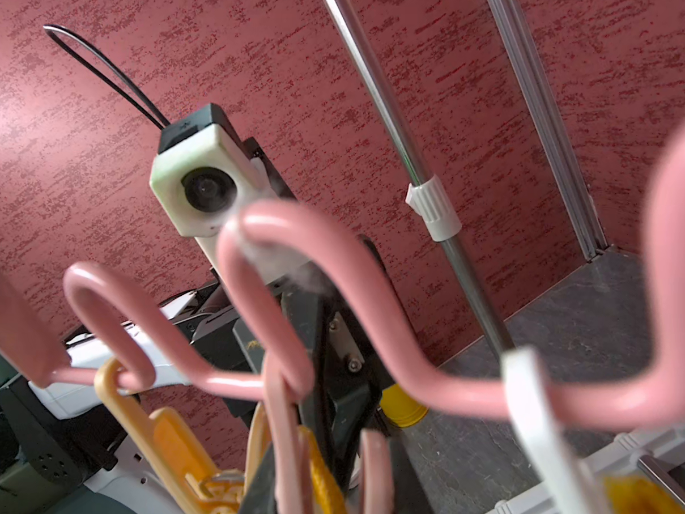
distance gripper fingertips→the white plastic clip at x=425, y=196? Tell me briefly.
From the end effector fingertips to the white plastic clip at x=425, y=196 it is 25.5 cm.
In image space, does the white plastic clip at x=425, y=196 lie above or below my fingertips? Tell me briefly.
In the image, the white plastic clip at x=425, y=196 is above the fingertips.
